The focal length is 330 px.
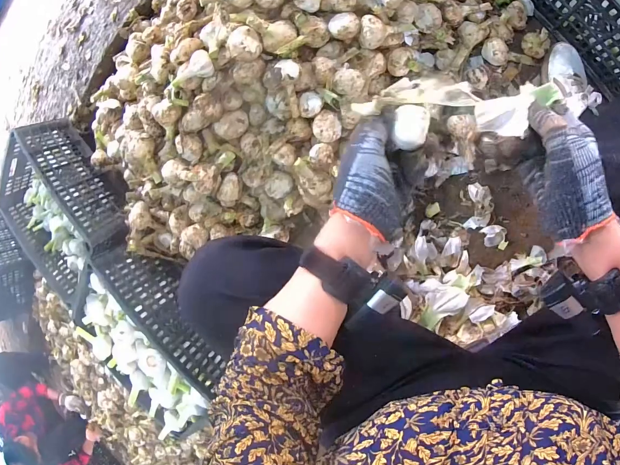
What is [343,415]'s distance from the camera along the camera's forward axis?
377 mm

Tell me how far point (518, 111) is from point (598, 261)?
0.14m

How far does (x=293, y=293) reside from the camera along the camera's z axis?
0.30m

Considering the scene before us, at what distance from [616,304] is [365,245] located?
22.8 cm

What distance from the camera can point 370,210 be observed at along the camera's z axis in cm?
28.4

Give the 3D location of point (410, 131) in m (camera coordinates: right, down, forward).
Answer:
(0.092, -0.094, 0.290)

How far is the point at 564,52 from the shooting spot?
0.40 meters

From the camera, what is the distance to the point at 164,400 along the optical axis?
0.67m

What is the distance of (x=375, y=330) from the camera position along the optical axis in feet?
1.24

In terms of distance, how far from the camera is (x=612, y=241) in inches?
6.62

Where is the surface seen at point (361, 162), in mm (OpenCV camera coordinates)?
(44, -59, 279)

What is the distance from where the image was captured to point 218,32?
481 millimetres

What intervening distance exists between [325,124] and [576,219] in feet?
1.38

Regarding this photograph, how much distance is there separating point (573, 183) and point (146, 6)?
3.138 feet

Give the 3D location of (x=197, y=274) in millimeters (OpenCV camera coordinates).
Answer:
(-120, 45, 337)

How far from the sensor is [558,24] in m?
0.40

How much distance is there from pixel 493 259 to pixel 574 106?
33.3 cm
